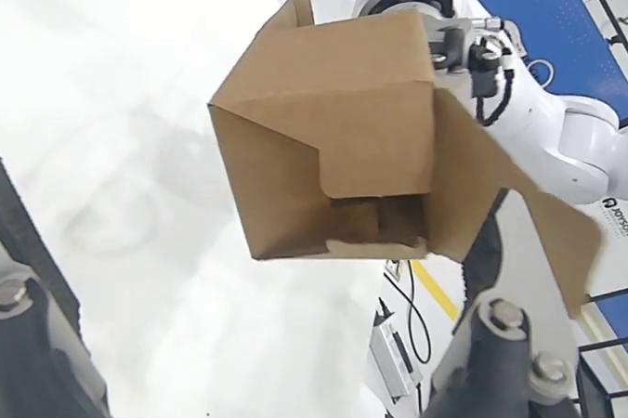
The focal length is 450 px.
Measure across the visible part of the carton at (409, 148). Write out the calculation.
Physical size ≈ 8.7 cm
Opposite edges: (389, 258), (428, 44)
Size in the image = sqrt((428 - 389)^2 + (258 - 44)^2) = 218 px
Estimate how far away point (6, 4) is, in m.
0.359
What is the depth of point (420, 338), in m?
1.735
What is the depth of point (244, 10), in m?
0.635
